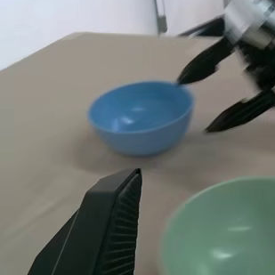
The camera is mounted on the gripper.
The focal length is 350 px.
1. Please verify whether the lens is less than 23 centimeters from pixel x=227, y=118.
No
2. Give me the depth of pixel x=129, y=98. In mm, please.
501
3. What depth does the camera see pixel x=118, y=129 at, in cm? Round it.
48
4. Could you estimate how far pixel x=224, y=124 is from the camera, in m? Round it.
0.38
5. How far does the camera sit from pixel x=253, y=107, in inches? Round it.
14
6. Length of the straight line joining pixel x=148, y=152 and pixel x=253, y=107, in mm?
138
